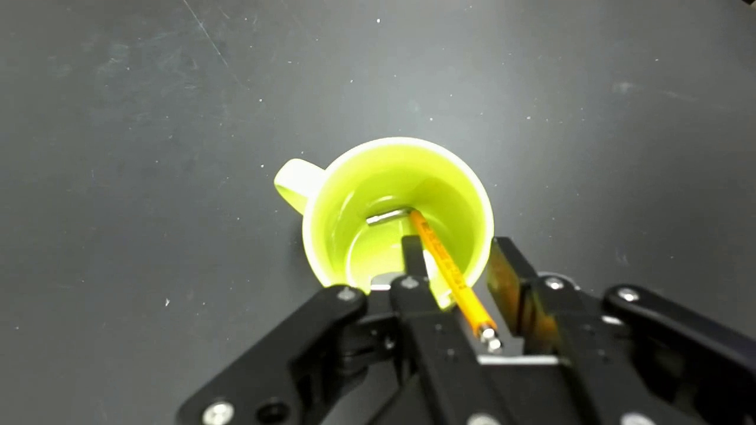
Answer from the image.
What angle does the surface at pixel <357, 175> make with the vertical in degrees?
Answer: approx. 3 degrees
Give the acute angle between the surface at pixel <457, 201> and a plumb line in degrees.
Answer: approx. 3 degrees
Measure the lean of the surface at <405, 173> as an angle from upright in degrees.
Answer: approx. 1 degree
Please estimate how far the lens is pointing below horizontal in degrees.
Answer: approx. 71 degrees
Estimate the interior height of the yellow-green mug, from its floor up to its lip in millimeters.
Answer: approx. 96 mm
